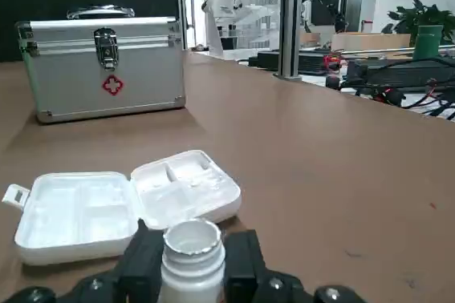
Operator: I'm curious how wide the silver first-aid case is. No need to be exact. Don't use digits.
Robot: six inches
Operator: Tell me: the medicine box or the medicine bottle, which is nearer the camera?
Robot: the medicine bottle
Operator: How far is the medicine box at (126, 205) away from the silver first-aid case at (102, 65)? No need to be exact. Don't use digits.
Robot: thirteen inches
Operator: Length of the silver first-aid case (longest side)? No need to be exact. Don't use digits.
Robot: nine inches
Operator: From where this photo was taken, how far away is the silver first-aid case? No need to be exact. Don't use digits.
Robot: twenty inches
